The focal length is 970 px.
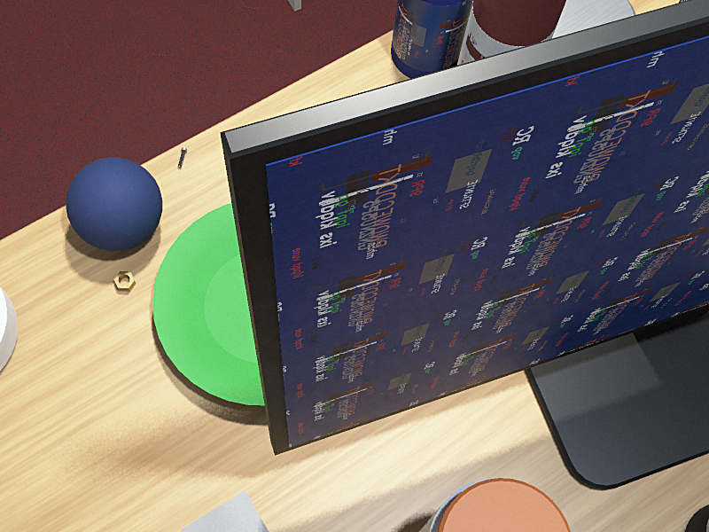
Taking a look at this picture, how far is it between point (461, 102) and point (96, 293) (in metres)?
0.497

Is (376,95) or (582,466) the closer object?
(376,95)

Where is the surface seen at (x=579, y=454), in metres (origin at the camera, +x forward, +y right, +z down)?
(0.661, 0.153, 0.128)

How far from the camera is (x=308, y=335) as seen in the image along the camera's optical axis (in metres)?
0.389

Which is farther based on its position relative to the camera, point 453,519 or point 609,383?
point 609,383

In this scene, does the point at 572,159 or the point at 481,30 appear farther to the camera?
the point at 481,30

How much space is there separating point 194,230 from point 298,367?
29.9 centimetres

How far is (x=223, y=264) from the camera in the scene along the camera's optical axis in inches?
27.86

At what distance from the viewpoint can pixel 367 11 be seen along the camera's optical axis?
1781mm

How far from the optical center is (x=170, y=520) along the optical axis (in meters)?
0.642

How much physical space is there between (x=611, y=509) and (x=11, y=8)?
148.7 cm

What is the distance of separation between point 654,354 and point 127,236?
1.245 ft

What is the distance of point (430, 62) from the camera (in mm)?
754

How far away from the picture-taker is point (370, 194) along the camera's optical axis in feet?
0.940

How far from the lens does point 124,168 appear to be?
0.670 meters

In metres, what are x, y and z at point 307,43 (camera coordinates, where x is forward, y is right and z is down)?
(1.749, -0.084, -0.399)

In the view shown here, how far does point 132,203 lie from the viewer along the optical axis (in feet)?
2.173
